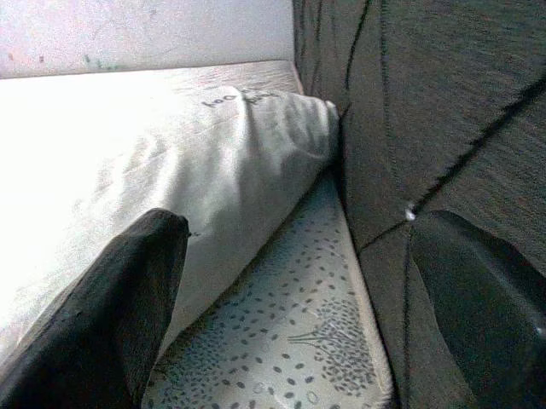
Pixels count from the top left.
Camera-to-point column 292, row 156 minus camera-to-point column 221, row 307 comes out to 72 millimeters.
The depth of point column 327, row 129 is 554 millimeters.
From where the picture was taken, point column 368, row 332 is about 366 millimeters away.
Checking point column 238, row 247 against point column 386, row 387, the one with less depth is point column 386, row 387.
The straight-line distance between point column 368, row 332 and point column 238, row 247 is 164 millimeters.
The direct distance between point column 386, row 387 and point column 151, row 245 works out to 319 millimeters.
